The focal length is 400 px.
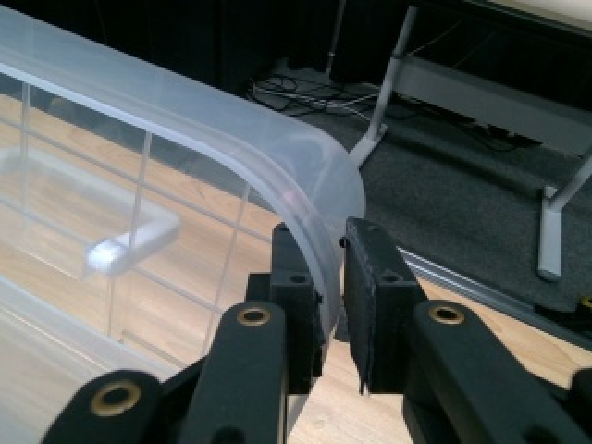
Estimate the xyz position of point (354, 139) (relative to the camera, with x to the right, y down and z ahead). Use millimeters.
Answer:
(248, -351, 1719)

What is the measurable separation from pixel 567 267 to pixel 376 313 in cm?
159.8

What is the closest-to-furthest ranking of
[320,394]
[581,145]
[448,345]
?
[448,345]
[320,394]
[581,145]

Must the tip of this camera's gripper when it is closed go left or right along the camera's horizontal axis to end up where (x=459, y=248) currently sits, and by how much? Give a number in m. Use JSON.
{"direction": "right", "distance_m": 0.548}

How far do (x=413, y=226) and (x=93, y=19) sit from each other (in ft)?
4.148

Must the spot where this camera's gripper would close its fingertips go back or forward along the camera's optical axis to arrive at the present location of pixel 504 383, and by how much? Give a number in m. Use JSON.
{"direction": "back", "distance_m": 0.060}

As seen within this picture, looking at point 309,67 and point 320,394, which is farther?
point 309,67

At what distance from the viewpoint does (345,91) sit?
197.0cm

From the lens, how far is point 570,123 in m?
1.375

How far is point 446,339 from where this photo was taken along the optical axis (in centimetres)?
6.2

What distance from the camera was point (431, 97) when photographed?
153.9 centimetres

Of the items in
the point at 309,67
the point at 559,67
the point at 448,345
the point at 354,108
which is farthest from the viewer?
the point at 309,67

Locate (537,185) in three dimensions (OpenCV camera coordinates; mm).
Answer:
(1005, -150, 1672)

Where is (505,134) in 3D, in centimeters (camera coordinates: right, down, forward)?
(95.2, -39.9, 182.1)

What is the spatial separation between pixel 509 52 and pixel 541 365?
1.575 meters

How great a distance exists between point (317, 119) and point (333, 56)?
40.1 centimetres

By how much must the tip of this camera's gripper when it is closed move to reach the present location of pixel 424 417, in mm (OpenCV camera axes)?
(14, 27, -44)

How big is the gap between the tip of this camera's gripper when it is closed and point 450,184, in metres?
1.616

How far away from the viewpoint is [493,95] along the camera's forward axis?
1.443 metres

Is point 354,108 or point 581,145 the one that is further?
point 354,108

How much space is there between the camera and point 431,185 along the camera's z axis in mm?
1581

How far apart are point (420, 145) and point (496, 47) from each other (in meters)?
0.469

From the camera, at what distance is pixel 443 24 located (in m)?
1.563

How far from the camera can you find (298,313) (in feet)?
0.250

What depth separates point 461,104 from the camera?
4.975ft

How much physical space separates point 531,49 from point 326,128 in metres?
0.845
